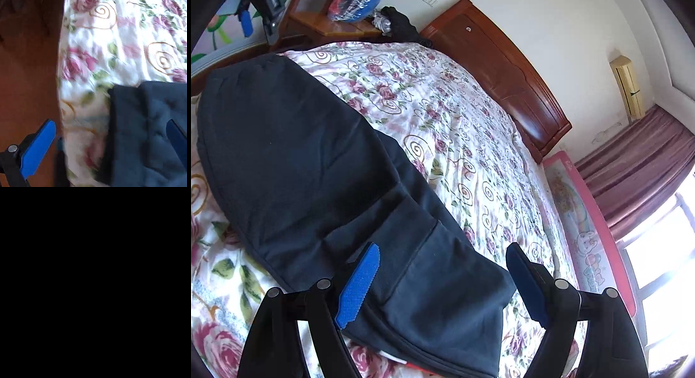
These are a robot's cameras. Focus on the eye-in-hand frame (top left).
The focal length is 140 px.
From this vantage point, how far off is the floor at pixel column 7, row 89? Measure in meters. About 0.73 m.
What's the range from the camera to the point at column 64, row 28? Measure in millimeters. About 225 mm.
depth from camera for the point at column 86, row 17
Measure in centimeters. About 22 cm.
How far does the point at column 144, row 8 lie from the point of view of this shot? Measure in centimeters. About 23 cm.
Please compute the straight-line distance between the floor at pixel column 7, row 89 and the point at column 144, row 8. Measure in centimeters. About 84 cm.
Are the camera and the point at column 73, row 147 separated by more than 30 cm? No.
